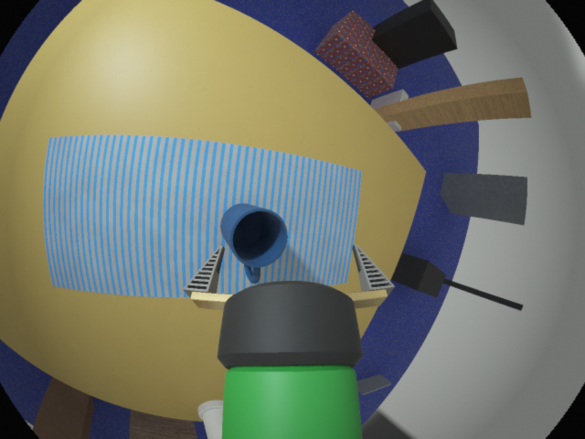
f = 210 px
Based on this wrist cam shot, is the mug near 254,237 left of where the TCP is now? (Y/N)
Y
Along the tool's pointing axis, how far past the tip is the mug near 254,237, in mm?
about 118 millimeters
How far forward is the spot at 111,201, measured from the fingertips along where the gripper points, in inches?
about 3.2 inches
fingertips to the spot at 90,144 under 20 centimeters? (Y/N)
N
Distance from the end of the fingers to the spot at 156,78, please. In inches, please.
about 12.4 inches
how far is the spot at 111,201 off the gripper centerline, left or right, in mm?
left: 254 millimeters
